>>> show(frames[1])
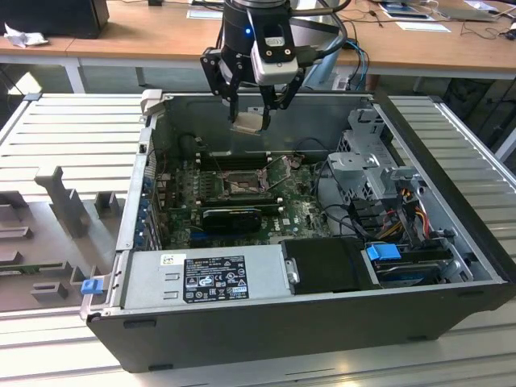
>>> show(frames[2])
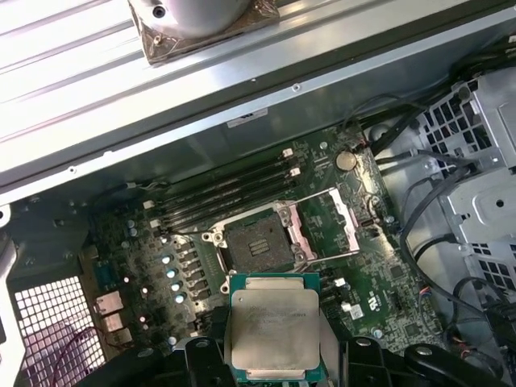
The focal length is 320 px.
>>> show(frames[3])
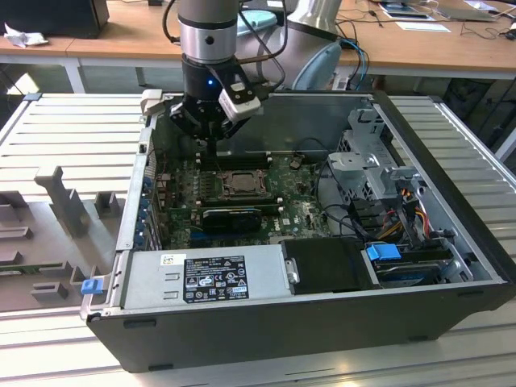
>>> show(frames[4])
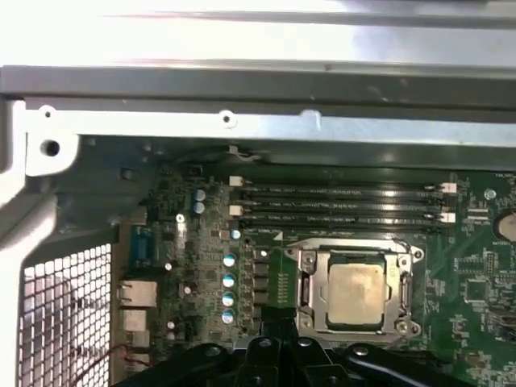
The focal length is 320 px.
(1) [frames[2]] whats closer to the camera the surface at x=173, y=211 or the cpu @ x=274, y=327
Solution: cpu @ x=274, y=327
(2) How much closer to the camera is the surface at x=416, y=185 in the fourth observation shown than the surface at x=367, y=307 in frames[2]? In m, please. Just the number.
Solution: 0.09
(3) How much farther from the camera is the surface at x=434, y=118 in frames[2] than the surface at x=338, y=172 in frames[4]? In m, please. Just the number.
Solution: 0.08
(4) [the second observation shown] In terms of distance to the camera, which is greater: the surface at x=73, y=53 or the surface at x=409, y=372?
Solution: surface at x=73, y=53
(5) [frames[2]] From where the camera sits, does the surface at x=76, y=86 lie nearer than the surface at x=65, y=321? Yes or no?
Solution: no
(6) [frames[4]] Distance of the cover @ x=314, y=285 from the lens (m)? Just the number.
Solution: 0.23
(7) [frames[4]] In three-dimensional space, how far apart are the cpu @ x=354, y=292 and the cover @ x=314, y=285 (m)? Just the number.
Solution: 0.03
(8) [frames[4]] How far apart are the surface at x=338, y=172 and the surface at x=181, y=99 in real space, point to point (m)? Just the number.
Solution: 0.17
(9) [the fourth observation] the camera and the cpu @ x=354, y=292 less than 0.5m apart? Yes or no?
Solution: yes
